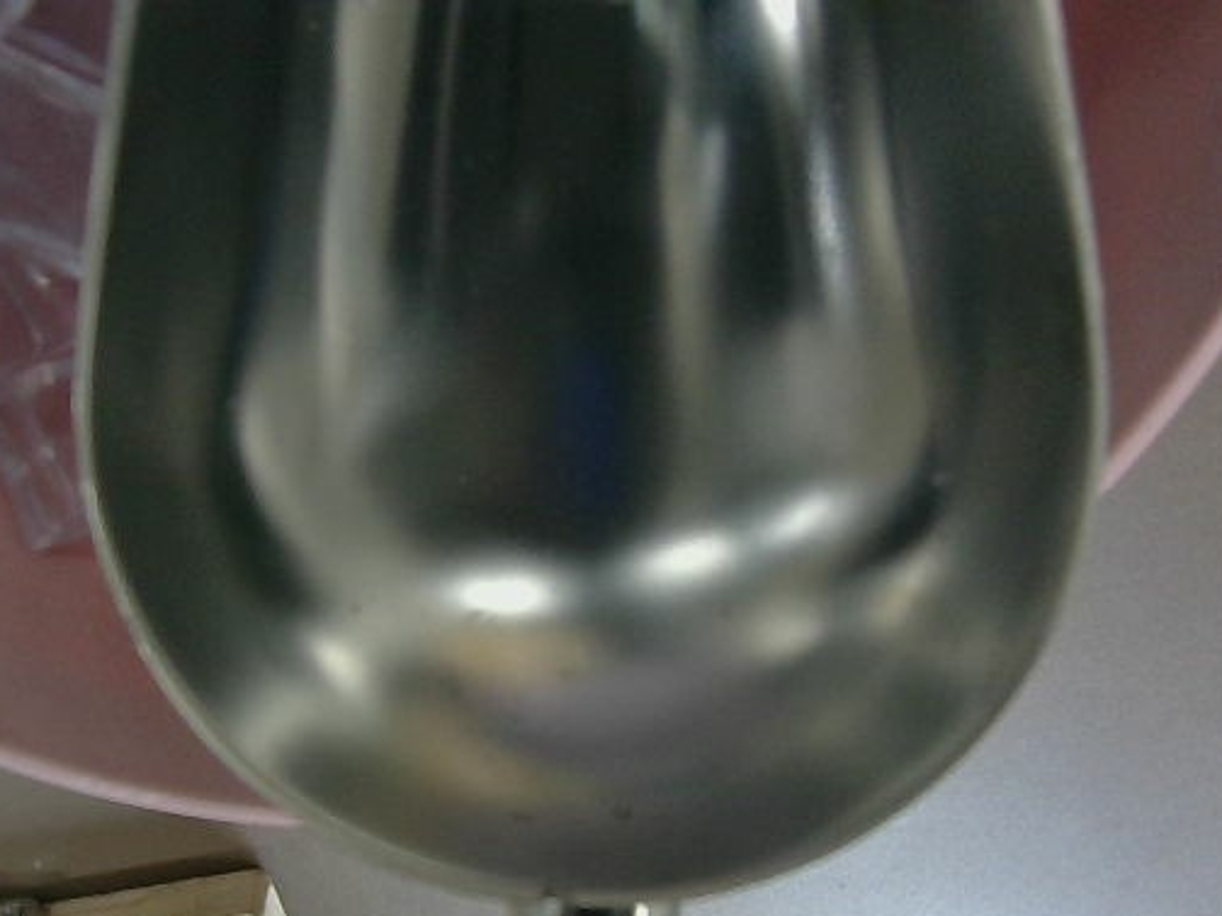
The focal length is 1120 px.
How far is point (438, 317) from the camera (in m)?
0.118
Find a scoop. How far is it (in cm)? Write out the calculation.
Location: (589, 419)
Endpoints: (112, 583), (1060, 583)
Span in pixels = 1060 - 112 = 948 px
Physical span ~ 9.8 cm
Depth = focal length * physical span / span in pixels = 1120 * 9.8 / 948 = 11.6 cm
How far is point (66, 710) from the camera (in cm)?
15.8
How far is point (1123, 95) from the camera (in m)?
0.130
